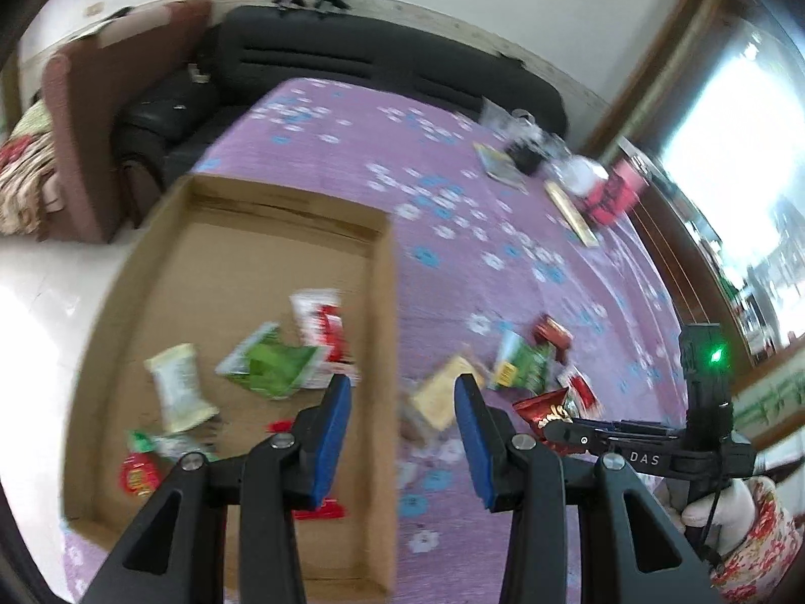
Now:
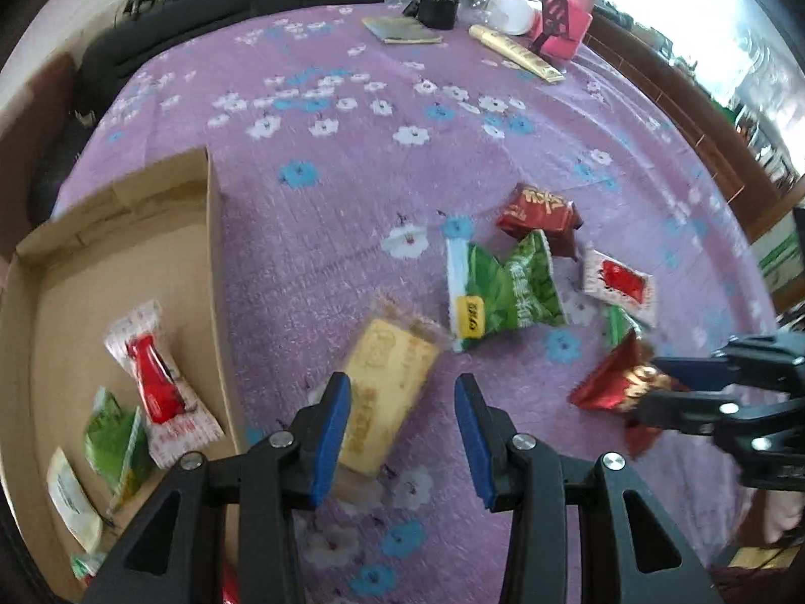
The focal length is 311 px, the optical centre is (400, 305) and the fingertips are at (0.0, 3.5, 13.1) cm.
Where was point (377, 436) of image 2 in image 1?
[447, 412]
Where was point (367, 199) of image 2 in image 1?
[463, 291]
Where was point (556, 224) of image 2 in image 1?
[560, 342]
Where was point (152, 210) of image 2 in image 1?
[326, 227]
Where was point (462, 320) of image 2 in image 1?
[502, 372]
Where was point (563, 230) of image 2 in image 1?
[562, 347]
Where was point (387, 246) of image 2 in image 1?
[468, 322]
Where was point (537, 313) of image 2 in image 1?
[538, 382]
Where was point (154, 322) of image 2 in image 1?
[337, 304]
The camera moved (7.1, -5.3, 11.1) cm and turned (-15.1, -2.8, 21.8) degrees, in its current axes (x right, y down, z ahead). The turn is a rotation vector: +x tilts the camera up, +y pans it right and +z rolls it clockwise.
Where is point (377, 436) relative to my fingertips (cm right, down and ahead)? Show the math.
In image 1: (447, 412)
Lens distortion: small
Corrected for the turn = (447, 412) rotated by (15.1, 2.8, -21.8) degrees = (480, 302)
Parallax in y = 302 - 436 = -134 px
Pixels from centre = 302 - 305 = -3 px
Depth = (focal length · move down - pixels from centre · move ahead) / parallax = (311 · (-5.3) - (-3) · 11.1) / (-134) = (-1648.3 - (-33.3)) / (-134) = -1615 / (-134) = 12.1 cm
Right of the camera ≈ -1.0 cm
Down from the camera ≈ 5.4 cm
Offset = (right, down, depth) - fingertips = (-1.0, 5.4, 12.1) - (0.0, 3.5, 13.1) = (-1.0, 1.9, -1.0) cm
Would the fingertips close on that exact spot? maybe
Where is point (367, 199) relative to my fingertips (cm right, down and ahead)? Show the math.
In image 1: (463, 291)
Lens distortion: small
Corrected for the turn = (463, 291) rotated by (15.1, 2.8, -21.8) degrees = (456, 180)
Parallax in x = 456 - 367 = 89 px
Pixels from centre = 456 - 400 = 56 px
Depth = (focal length · move right - pixels from centre · move ahead) / parallax = (311 · 7.1 - 56 · 11.1) / 89 = (2208.1 - 621.6) / 89 = 1586.5 / 89 = 17.8 cm
Right of the camera ≈ -2.0 cm
Down from the camera ≈ -6.4 cm
Offset = (right, down, depth) - fingertips = (-2.0, -6.4, 17.8) - (0.0, 3.5, 13.1) = (-2.0, -9.9, 4.7) cm
Would the fingertips close on that exact spot? no
